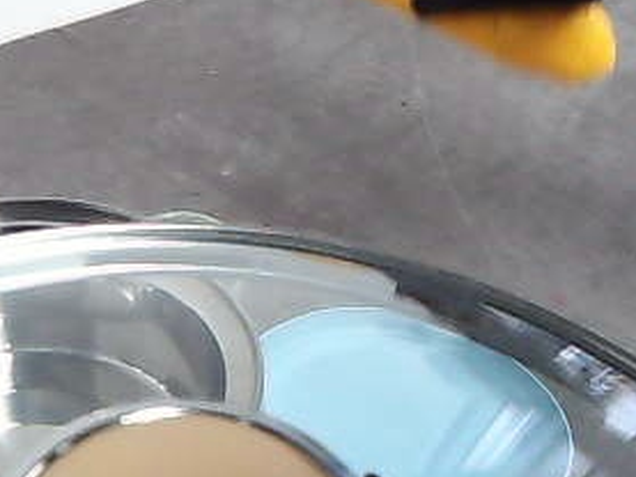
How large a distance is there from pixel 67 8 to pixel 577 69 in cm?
64.1

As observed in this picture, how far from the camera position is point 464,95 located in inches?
36.96

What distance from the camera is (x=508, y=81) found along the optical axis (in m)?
0.96

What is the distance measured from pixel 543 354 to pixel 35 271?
9.6cm

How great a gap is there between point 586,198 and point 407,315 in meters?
0.66

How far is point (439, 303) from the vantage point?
20.3 cm

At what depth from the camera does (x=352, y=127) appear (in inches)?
34.83

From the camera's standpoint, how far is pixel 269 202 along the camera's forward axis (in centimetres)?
79.5

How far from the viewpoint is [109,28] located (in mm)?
983

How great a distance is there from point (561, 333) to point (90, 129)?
2.288 ft

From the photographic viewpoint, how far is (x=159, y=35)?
97.8 centimetres

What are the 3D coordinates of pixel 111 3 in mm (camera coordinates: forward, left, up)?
(1015, 201, 230)

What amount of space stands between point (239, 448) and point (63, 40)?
90.8 centimetres

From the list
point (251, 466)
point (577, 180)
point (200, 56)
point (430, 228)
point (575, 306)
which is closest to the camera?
point (251, 466)

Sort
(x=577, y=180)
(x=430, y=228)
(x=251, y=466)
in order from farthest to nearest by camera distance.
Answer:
(x=577, y=180), (x=430, y=228), (x=251, y=466)

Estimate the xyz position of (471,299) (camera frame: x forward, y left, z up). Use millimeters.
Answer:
(202, -29, -12)

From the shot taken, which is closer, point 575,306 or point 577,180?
point 575,306

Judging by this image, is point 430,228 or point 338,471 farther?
point 430,228

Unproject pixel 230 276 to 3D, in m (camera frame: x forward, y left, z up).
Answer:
(0.201, 0.017, -0.007)

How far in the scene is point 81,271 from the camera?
195mm

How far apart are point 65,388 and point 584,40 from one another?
0.31m

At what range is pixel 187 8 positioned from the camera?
1.03 m

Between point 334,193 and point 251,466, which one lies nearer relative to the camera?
point 251,466
